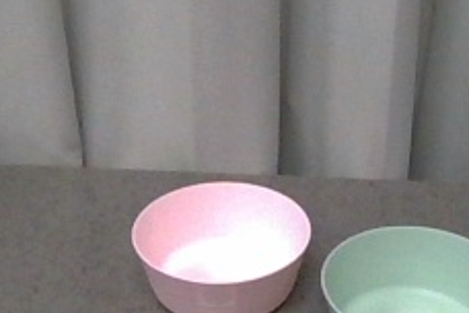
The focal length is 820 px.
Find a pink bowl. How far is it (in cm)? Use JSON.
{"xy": [221, 246], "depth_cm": 60.7}
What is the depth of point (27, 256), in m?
0.60
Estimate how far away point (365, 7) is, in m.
0.64
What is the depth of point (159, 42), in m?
0.66
